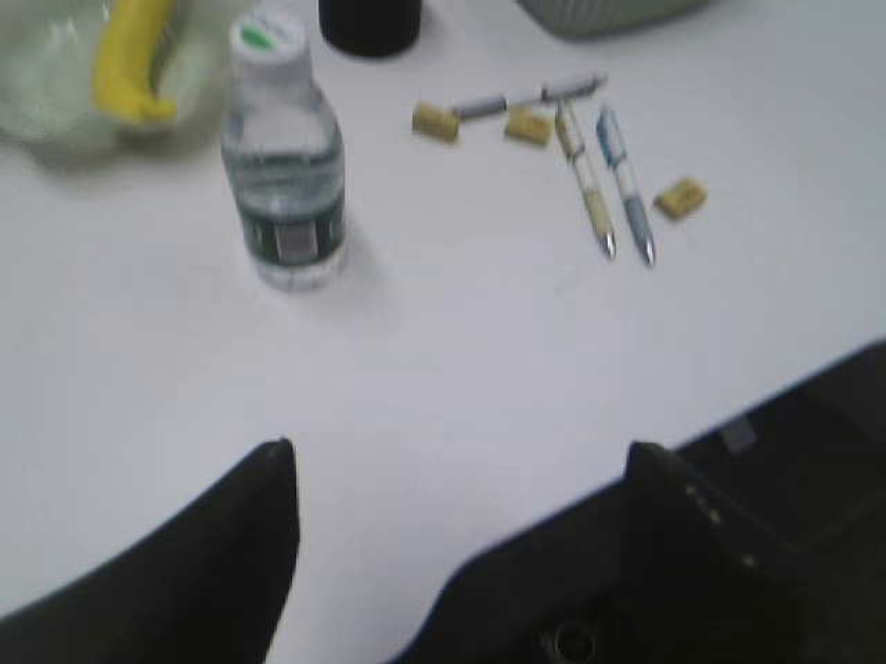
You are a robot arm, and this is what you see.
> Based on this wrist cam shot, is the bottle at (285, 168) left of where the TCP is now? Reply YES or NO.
YES
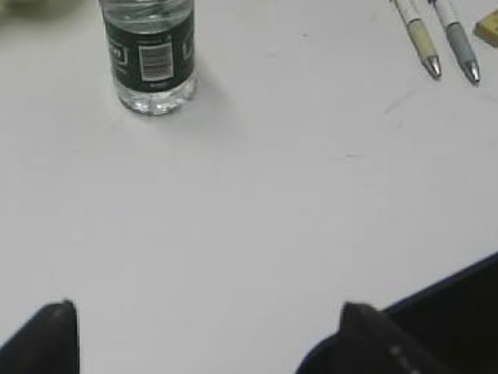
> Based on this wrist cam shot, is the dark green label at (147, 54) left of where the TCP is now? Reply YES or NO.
YES
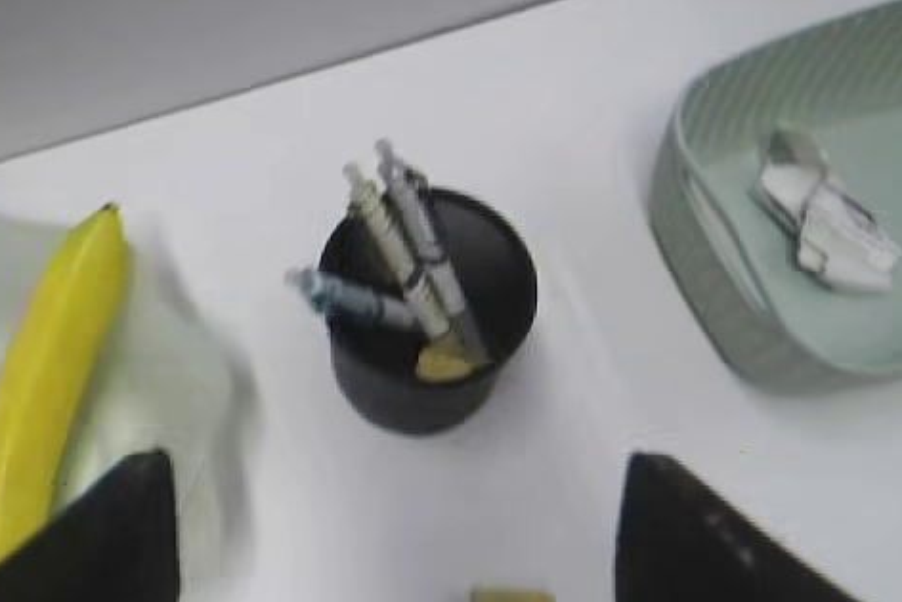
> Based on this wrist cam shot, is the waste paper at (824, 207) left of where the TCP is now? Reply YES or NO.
NO
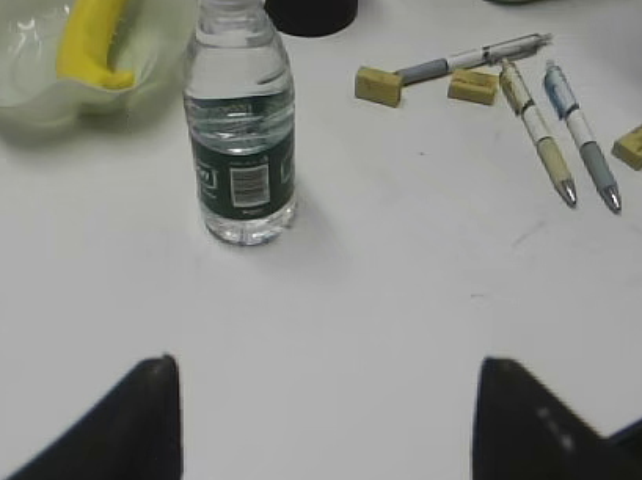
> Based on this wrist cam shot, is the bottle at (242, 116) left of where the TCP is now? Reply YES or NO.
YES
